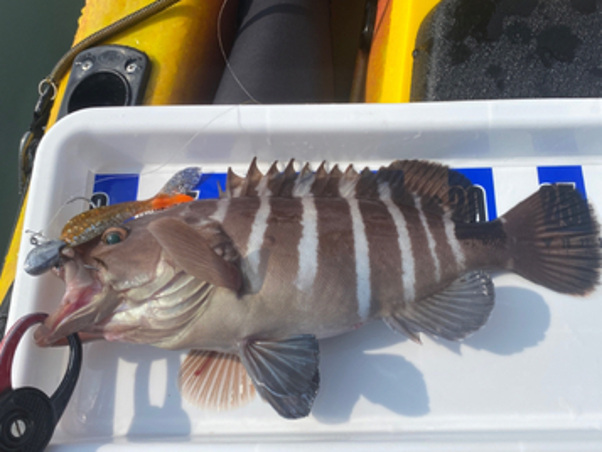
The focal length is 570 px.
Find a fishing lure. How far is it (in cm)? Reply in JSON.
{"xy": [108, 220], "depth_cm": 30.3}
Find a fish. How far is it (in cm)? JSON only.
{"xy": [312, 272], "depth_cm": 27.8}
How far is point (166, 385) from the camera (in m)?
0.309
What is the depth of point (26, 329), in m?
0.280
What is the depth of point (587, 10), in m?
0.371
